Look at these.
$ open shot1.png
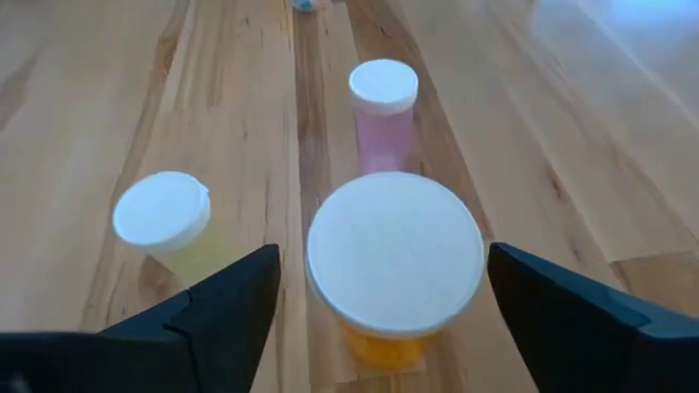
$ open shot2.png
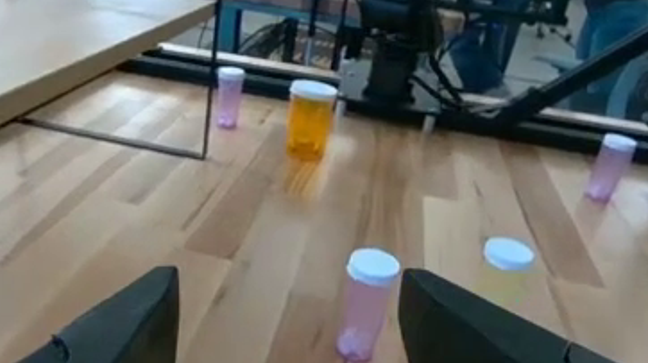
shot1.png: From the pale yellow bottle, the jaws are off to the right as seen in the photo.
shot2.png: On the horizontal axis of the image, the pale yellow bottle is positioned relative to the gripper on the right.
